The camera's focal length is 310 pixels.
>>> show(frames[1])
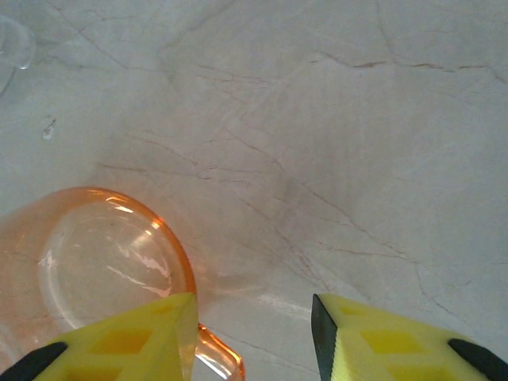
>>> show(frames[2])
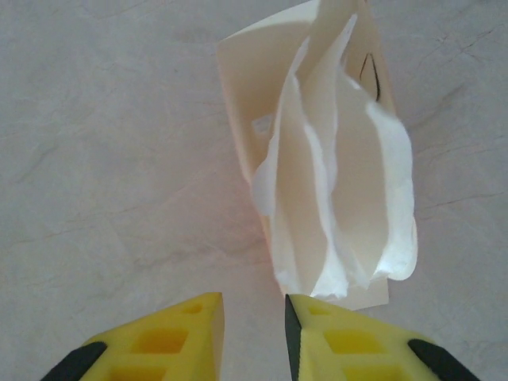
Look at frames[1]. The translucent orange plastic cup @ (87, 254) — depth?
approx. 0.164 m

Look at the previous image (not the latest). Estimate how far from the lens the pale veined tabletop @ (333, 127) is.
approx. 0.138 m

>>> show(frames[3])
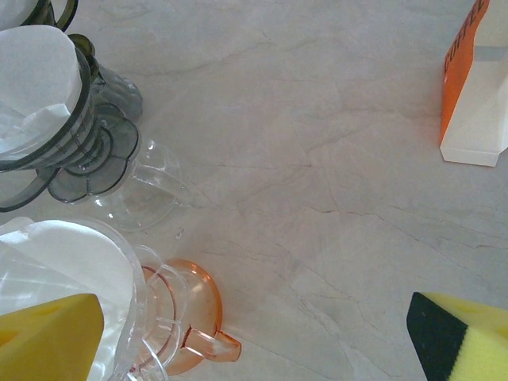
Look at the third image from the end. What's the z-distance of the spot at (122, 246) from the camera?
approx. 0.161 m

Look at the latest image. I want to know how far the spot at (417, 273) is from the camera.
approx. 0.283 m

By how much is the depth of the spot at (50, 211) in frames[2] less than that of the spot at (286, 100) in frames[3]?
0.147 m

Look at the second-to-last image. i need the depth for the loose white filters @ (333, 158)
approx. 0.097 m

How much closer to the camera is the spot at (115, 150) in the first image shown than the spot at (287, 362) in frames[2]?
0.041 m

